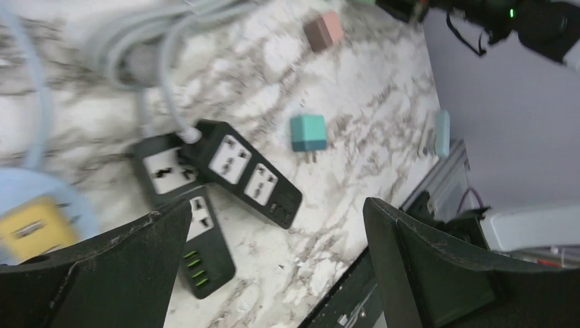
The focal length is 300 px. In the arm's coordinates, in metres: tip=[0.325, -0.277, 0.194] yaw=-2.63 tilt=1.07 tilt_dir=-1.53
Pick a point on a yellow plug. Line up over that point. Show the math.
Yellow plug: at (37, 232)
Where the gripper would land: (177, 192)
Error right in the image ≈ -0.094 m
Error up in the image ≈ -0.018 m
Image right, in the arm's axes = (cos(yaw), sin(yaw)) = (cos(-2.63), sin(-2.63)) = (-0.872, -0.490)
Image up, in the arm's axes = (-sin(yaw), cos(yaw)) = (0.490, -0.872)
Move = error right · image right + error up · image up = -0.094 · (-0.872, -0.490) + (-0.018) · (0.490, -0.872) = (0.073, 0.062) m
Goal = tip + move = (0.325, -0.277) + (0.073, 0.062) = (0.398, -0.215) m
Distance to move = √(0.073² + 0.062²) = 0.096 m
Lined up already (within 0.02 m)? 0.096 ≥ 0.02, so no
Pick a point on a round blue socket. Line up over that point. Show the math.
Round blue socket: at (27, 184)
Where the gripper would land: (177, 192)
Error right in the image ≈ -0.101 m
Error up in the image ≈ 0.008 m
Image right, in the arm's axes = (cos(yaw), sin(yaw)) = (cos(-2.63), sin(-2.63)) = (-0.872, -0.490)
Image up, in the arm's axes = (-sin(yaw), cos(yaw)) = (0.490, -0.872)
Move = error right · image right + error up · image up = -0.101 · (-0.872, -0.490) + 0.008 · (0.490, -0.872) = (0.092, 0.043) m
Goal = tip + move = (0.325, -0.277) + (0.092, 0.043) = (0.417, -0.234) m
Distance to move = √(0.092² + 0.043²) = 0.102 m
Lined up already (within 0.02 m)? 0.102 ≥ 0.02, so no
